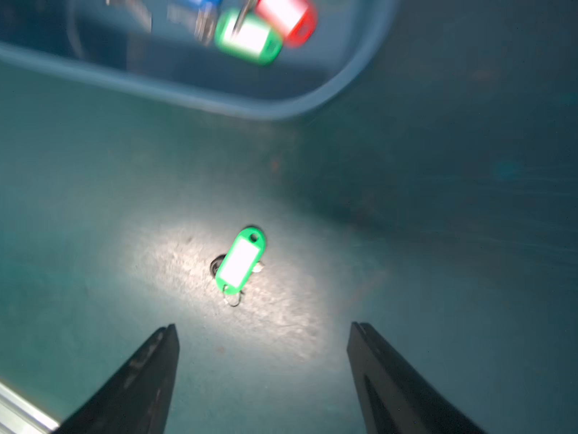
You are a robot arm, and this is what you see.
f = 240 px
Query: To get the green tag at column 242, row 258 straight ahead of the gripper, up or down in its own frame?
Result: Down.
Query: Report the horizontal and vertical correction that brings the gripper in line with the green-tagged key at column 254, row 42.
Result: Left by 0.3 inches, then up by 4.3 inches.
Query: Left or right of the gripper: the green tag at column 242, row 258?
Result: Left.
